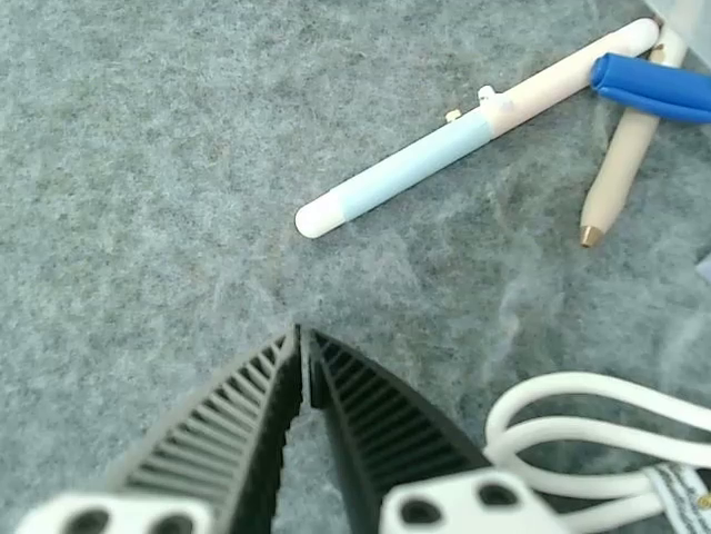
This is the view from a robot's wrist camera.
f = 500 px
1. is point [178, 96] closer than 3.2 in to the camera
no
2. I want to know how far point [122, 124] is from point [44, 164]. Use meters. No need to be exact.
0.03 m
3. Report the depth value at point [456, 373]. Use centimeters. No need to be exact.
15 cm
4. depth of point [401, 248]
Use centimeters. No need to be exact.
16 cm
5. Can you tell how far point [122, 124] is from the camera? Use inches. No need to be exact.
8 in
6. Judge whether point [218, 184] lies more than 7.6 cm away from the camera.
yes
